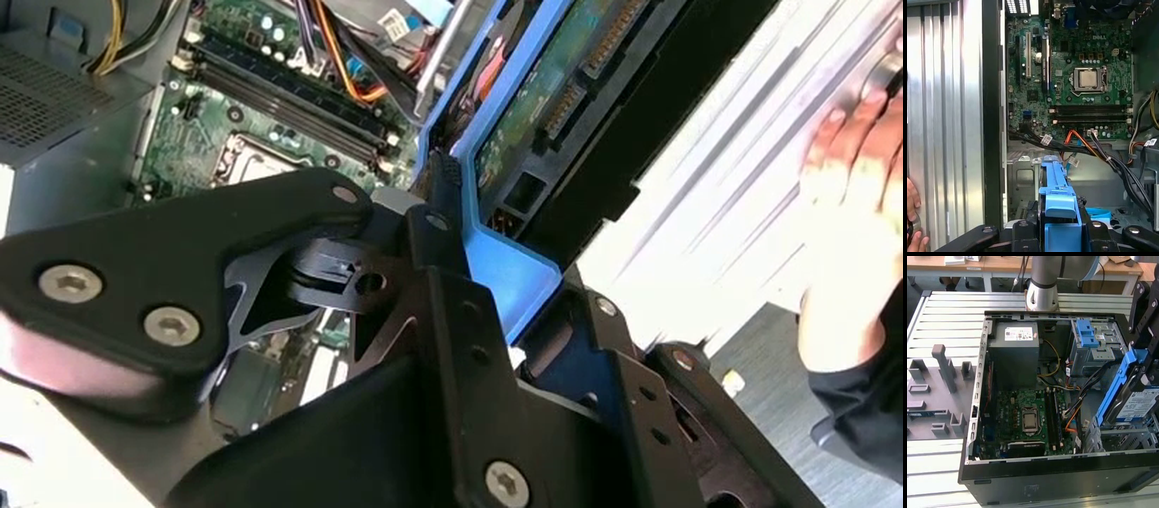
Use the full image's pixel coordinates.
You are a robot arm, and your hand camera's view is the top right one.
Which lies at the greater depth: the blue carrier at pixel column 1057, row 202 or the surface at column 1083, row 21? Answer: The surface at column 1083, row 21 is farther.
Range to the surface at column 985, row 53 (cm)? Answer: The camera is 25.4cm from the surface at column 985, row 53.
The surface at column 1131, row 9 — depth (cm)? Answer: I'd say 32.7cm.
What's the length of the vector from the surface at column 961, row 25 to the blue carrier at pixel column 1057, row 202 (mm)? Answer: I'd say 431mm.
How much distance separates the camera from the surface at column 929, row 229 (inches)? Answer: Depth: 17.2in.
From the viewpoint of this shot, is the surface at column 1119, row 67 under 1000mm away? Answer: yes
